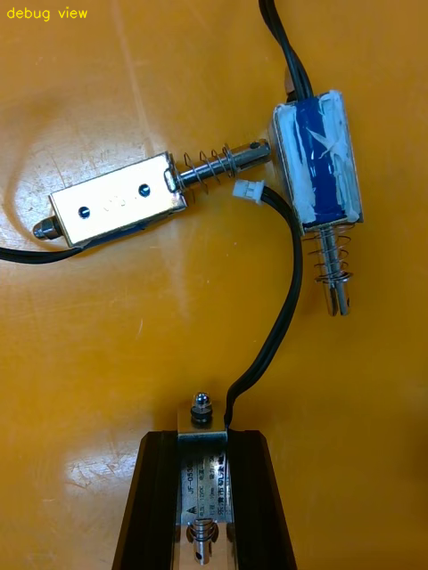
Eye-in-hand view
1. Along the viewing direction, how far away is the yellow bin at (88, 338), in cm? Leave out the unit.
10.3
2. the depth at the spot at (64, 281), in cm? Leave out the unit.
10.0
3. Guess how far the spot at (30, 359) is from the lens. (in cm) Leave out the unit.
10.5
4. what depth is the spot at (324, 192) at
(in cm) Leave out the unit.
7.9
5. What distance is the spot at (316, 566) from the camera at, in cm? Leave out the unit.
11.6
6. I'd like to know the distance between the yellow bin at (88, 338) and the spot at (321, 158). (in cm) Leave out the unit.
7.9
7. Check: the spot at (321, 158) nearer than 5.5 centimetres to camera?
no
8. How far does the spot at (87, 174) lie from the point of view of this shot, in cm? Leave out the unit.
9.3
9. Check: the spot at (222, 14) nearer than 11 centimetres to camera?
yes
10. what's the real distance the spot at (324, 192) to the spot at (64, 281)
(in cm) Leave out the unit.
7.3
